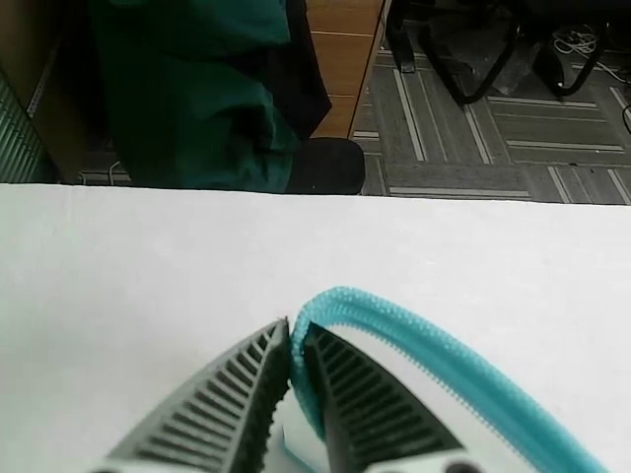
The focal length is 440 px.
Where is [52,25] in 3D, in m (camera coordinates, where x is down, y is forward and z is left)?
(-0.501, 1.067, 0.631)

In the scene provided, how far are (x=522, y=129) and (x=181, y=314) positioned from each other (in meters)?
1.647

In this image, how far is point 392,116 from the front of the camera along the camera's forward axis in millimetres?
1587

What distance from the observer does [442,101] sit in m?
1.652

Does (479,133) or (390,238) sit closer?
(390,238)

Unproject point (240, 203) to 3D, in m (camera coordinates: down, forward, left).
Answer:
(-0.024, 0.346, 0.059)

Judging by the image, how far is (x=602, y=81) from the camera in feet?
6.017

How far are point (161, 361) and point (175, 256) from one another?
2.88 inches

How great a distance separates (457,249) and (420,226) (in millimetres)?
35

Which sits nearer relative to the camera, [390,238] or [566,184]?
[390,238]

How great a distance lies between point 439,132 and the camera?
1.579 meters

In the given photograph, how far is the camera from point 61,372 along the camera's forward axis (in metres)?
0.274

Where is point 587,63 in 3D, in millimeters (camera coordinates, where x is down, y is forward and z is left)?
(-648, 1694, -1032)

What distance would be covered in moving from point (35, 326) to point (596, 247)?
42.7 centimetres

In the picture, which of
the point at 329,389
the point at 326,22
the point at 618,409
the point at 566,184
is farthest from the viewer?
the point at 566,184

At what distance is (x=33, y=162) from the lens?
3.345 ft

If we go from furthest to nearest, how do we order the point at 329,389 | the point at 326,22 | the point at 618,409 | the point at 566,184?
the point at 566,184
the point at 326,22
the point at 618,409
the point at 329,389

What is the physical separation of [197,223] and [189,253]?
1.00 inches

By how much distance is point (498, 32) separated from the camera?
1.825m

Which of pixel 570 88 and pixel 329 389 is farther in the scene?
pixel 570 88

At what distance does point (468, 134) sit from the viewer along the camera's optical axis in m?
1.595

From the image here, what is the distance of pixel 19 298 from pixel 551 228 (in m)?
0.405

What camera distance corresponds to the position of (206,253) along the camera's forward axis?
323 mm
